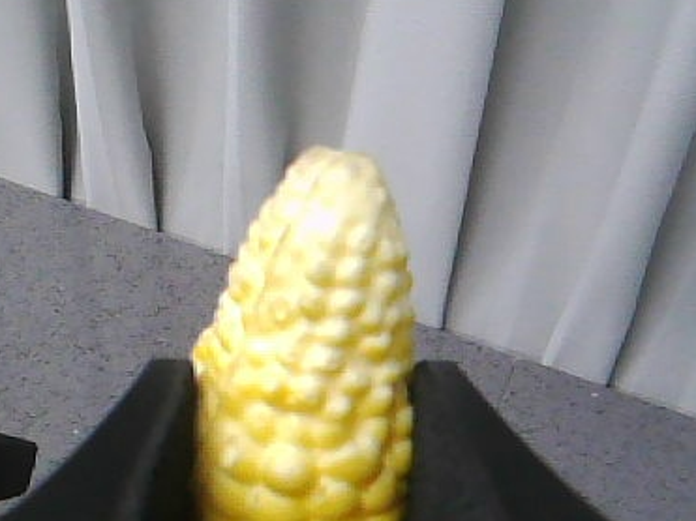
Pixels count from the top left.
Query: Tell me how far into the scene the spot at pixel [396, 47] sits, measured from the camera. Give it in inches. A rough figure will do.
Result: Looks like 21 inches.
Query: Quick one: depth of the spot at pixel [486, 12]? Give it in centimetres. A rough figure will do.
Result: It's about 49 centimetres away.
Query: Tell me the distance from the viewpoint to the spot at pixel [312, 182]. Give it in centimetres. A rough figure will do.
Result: I'd say 11 centimetres.
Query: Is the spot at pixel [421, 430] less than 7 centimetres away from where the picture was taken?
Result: No.
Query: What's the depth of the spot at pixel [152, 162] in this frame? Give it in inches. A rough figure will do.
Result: Depth: 27 inches.
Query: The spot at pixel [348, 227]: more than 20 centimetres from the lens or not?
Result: No.
